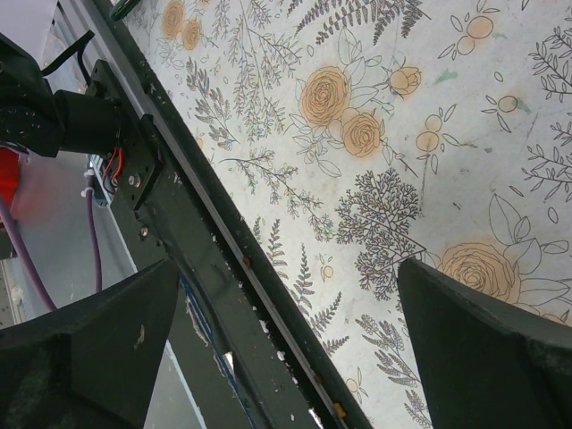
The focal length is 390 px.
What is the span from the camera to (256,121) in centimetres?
30.1

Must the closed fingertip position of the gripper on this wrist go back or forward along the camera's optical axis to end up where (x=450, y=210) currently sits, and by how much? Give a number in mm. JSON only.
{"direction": "forward", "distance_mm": 55}

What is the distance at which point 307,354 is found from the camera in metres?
0.272

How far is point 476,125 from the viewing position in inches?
7.70

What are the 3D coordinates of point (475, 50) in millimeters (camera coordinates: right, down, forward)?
(97, -84, 196)

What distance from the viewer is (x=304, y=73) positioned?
0.271m

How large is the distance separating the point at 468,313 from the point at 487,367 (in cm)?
1.3

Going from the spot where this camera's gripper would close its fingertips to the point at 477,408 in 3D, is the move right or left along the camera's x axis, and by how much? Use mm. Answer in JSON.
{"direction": "right", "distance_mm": 43}

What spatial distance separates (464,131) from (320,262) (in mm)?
119

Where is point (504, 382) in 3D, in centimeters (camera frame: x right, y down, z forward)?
(4.3, 3.3, 7.5)

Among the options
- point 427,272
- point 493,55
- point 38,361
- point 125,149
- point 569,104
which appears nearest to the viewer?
point 38,361

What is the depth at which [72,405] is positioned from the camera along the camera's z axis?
0.079m

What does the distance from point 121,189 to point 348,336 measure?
307 mm

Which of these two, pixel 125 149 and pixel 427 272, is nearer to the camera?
pixel 427 272

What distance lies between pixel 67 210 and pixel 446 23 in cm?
54.2

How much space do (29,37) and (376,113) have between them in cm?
63.0

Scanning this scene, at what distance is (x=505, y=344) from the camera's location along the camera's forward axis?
7.5 centimetres

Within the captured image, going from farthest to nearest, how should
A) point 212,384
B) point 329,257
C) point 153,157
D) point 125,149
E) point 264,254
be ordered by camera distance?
point 125,149
point 153,157
point 212,384
point 264,254
point 329,257

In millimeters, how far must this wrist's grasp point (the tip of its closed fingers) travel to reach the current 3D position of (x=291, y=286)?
131

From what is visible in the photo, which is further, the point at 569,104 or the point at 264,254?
the point at 264,254

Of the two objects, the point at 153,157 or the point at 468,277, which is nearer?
the point at 468,277

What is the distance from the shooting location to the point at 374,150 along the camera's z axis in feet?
0.767

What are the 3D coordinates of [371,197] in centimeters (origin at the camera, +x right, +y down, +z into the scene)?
(5.2, -1.0, 23.5)

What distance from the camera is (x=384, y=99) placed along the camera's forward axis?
0.229 m

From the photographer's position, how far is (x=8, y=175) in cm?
71.0

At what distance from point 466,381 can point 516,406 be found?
0.021 m

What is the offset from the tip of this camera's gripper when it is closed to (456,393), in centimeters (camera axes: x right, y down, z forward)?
(4.3, 2.6, -5.1)
